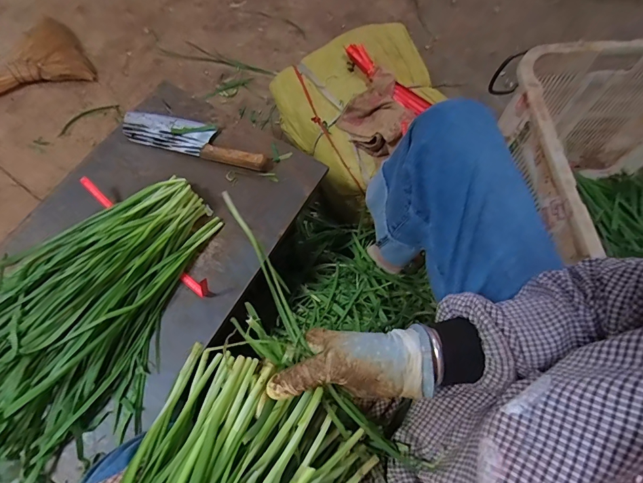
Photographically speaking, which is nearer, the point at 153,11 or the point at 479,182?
the point at 479,182

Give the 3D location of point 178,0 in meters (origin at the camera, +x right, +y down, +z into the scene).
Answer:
(-0.421, -0.708, 1.134)

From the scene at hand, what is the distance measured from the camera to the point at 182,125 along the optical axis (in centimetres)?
68.1

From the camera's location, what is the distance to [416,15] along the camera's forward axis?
135.4cm

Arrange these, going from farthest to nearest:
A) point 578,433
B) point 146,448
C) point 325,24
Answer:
point 325,24, point 146,448, point 578,433

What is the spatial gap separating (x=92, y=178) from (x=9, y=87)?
618 mm

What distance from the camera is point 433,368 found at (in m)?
0.340

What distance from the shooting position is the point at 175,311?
1.916 feet

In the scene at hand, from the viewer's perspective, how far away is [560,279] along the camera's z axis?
0.380 meters

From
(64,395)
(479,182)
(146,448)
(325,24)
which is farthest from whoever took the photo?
(325,24)

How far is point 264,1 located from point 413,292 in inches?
39.39

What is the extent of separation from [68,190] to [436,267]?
585mm

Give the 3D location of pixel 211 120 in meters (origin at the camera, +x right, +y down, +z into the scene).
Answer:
(-0.199, -0.219, 0.698)

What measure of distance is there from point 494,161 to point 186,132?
0.501 metres

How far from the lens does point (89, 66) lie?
3.351 ft

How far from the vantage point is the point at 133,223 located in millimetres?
560

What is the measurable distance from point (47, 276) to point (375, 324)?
528mm

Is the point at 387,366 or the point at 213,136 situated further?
the point at 213,136

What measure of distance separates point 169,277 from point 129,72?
0.754 m

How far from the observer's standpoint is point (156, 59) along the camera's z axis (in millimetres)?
1075

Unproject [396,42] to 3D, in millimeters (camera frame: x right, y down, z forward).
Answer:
(188, -500, 969)

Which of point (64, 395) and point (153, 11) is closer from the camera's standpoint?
point (64, 395)

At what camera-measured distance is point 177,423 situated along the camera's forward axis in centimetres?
34.6
